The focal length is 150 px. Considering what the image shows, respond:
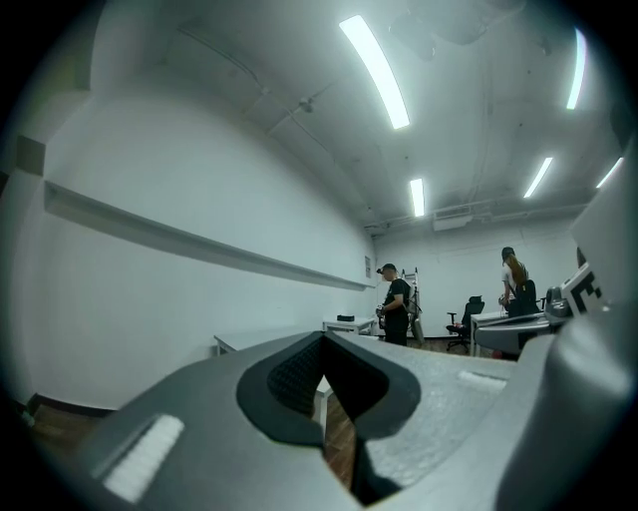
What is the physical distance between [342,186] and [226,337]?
8.837 ft

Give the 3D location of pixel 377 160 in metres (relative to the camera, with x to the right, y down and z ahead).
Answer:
(0.942, -1.588, 2.142)

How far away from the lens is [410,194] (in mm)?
2803

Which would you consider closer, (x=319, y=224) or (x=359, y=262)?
(x=319, y=224)

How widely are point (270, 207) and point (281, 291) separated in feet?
3.06

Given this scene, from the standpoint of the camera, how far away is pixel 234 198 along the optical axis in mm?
1171

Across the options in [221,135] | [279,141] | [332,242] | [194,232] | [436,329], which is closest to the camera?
[194,232]

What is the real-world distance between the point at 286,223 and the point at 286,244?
245 millimetres

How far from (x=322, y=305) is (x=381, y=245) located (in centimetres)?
284.8

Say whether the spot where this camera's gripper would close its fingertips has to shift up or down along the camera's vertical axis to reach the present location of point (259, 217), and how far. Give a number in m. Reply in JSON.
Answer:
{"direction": "up", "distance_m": 0.433}

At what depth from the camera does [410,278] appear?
3.46m

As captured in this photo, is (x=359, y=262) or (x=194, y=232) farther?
(x=359, y=262)

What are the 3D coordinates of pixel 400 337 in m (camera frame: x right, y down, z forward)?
(1.022, 1.044, 1.647)

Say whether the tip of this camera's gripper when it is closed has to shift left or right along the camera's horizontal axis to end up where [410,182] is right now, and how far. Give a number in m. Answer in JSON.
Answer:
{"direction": "right", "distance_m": 1.333}

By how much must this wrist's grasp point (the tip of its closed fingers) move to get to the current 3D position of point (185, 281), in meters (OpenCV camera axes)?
(-1.015, 0.140, 0.786)

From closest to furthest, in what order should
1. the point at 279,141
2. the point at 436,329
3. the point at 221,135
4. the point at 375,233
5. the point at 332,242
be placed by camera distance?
the point at 221,135 < the point at 279,141 < the point at 332,242 < the point at 436,329 < the point at 375,233

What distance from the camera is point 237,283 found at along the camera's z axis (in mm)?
1241

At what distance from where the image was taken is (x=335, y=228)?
8.385 feet

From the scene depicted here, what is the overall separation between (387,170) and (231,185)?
2.46 metres

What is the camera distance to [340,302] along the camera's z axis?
2.59 meters

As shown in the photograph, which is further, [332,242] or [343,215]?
[343,215]

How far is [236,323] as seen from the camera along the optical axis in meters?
1.16

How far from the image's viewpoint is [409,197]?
2.89 m

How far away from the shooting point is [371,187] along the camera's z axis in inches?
107.57

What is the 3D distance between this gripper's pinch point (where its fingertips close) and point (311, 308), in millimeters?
1977

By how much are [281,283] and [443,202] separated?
3.90 metres

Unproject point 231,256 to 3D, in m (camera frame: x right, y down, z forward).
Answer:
(-0.794, 0.007, 1.234)
